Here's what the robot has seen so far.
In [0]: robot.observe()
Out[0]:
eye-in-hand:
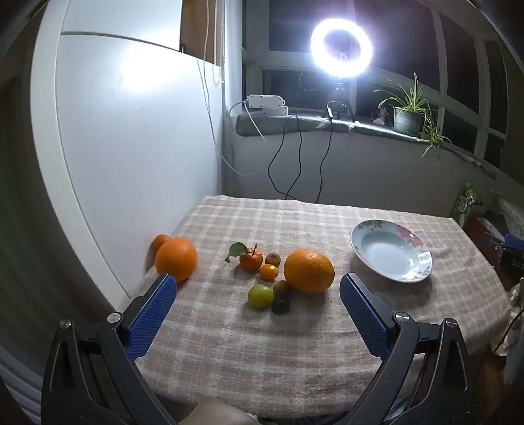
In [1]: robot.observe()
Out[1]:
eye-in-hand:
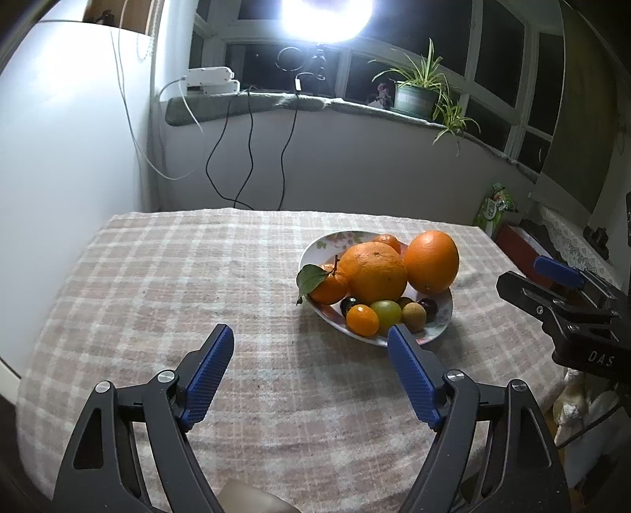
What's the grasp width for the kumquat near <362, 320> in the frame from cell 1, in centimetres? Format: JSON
{"value_cm": 3.0}

